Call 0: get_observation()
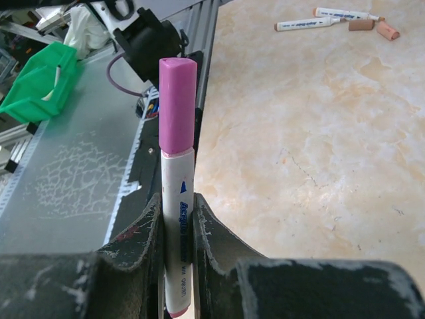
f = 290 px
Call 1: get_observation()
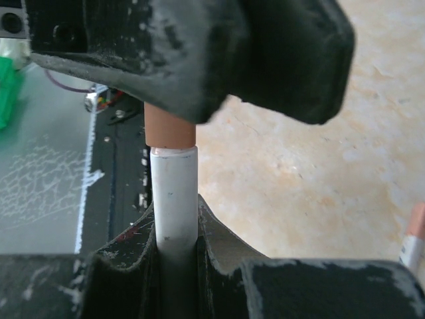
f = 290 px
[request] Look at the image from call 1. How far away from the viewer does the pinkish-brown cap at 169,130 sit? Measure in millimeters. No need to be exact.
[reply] It's roughly 82 mm from the lens.
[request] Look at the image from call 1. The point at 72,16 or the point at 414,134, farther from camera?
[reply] The point at 414,134 is deeper.
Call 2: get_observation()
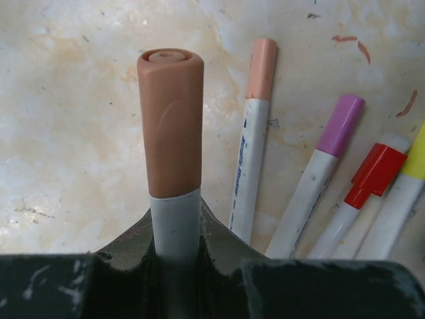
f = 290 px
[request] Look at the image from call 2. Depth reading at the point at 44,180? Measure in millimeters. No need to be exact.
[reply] 184 mm from the camera.
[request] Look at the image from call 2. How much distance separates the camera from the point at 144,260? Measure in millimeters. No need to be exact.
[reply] 67 mm or so.
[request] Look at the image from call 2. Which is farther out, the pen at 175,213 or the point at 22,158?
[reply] The point at 22,158, it's more distant.
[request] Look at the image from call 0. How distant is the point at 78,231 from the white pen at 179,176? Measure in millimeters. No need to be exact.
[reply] Somewhere around 418 mm.
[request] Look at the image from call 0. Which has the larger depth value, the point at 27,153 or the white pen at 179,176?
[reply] My answer is the point at 27,153.
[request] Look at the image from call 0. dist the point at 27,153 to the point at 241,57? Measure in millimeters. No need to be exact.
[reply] roughly 572 mm
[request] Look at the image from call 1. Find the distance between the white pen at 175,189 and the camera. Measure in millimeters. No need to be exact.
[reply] About 85 mm from the camera.
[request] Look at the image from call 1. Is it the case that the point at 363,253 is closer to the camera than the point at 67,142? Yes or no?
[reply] yes
